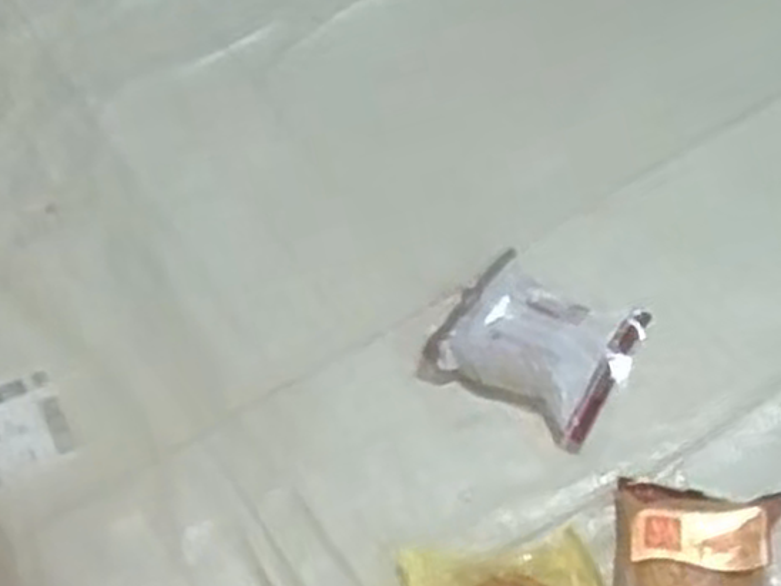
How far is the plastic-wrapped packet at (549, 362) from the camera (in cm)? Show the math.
Edges: (458, 297), (626, 380)
Real size ≈ 13.2 cm
Size in the image = √((626 - 458)² + (380 - 297)²) = 187 px
Focal length ≈ 1140 px
Depth = focal length · real size / size in the image = 1140 · 13.2 / 187 = 80.5 cm
